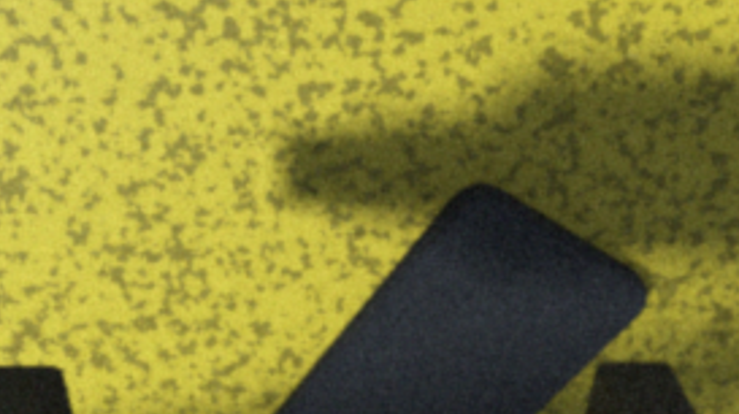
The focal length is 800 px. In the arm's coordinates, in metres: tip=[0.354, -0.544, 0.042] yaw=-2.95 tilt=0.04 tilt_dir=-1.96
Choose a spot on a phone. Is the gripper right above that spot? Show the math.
Phone: pixel (434, 374)
Going straight down, the gripper lands at: (323, 175)
Offset right in the image: about 0.036 m
Offset up in the image: about -0.069 m
Image right, in the arm's axes = (cos(yaw), sin(yaw)) = (cos(-2.95), sin(-2.95)) = (-0.982, -0.190)
Image up, in the arm's axes = (-sin(yaw), cos(yaw)) = (0.190, -0.982)
Move = offset right * image right + offset up * image up = 0.036 * (-0.982, -0.190) + (-0.069) * (0.190, -0.982) = (-0.048, 0.061) m
New position = tip + move = (0.354, -0.544) + (-0.048, 0.061) = (0.306, -0.483) m
Length of the move = sqrt((-0.048)^2 + 0.061^2) = 0.078 m
Lined up (within 0.02 m)? 0.078 >= 0.02, so no
